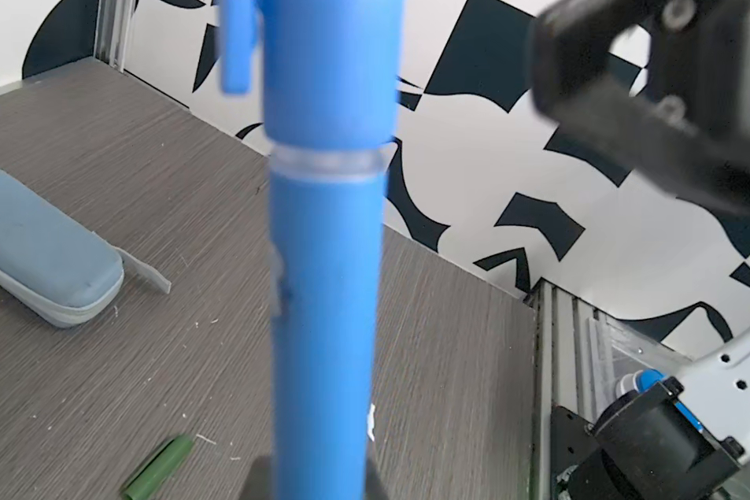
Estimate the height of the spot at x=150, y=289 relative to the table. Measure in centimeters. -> It's 0.0 cm up.
